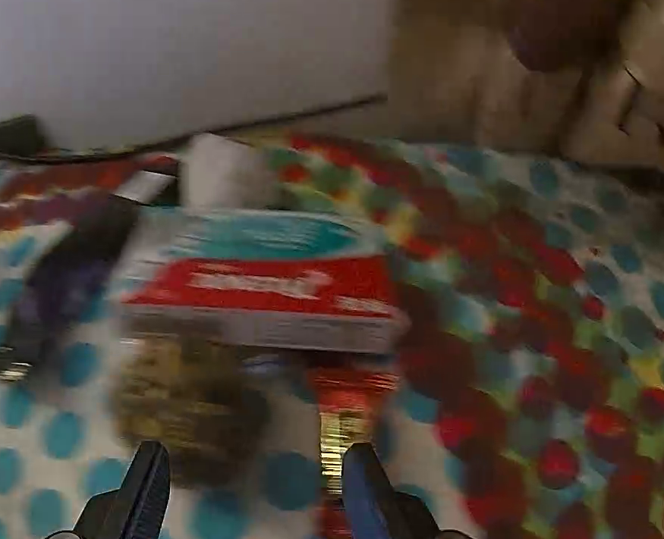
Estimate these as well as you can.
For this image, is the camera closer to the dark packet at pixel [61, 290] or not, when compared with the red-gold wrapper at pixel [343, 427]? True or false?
False

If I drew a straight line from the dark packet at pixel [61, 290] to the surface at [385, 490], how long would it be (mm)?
About 189 millimeters

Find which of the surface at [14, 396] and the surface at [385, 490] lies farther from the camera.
The surface at [14, 396]

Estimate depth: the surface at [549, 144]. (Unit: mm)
About 268 millimeters

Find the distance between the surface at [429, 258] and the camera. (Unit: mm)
About 222 millimeters

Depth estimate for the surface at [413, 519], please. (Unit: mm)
About 81 millimeters

